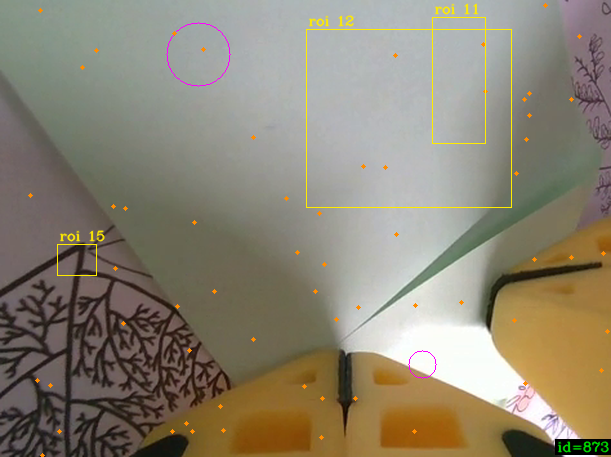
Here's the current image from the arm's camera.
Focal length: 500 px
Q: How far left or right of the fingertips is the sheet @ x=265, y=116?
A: 0.012 meters left
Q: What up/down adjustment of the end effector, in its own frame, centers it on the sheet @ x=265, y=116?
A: 0.049 meters up
